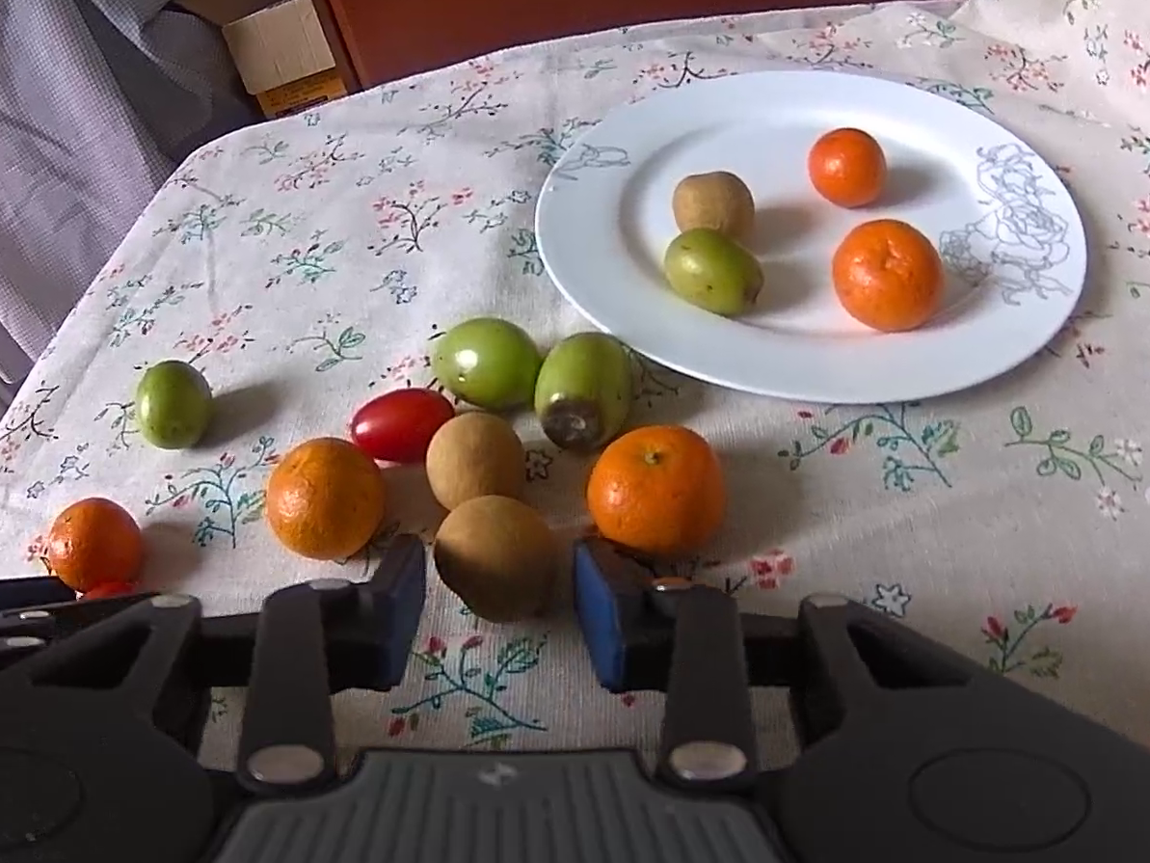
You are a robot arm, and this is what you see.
For the green fruit at [588, 377], the width is 26 millimetres.
The estimated distance from the brown fruit at [475, 456] to the red fruit at [395, 425] is 34 millimetres.
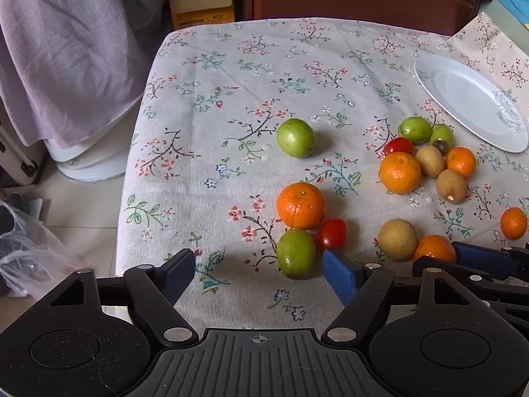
The estimated distance from the green fruit at [296, 137] to the white plate at [466, 95] is 296 millimetres.
